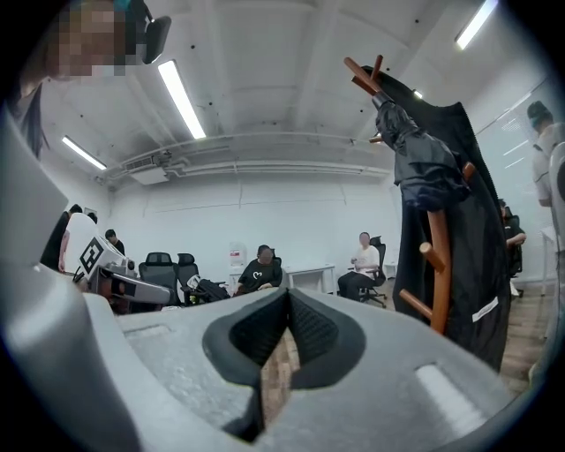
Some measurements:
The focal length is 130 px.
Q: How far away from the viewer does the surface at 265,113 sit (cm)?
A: Roughly 231.1 cm.
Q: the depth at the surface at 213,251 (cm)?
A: Roughly 247.4 cm.
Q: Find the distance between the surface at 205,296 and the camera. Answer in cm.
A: Roughly 143.9 cm.
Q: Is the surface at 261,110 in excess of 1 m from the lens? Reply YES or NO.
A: YES.
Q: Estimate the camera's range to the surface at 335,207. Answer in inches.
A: Roughly 119.5 in.
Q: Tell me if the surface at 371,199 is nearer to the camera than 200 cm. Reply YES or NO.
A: NO.
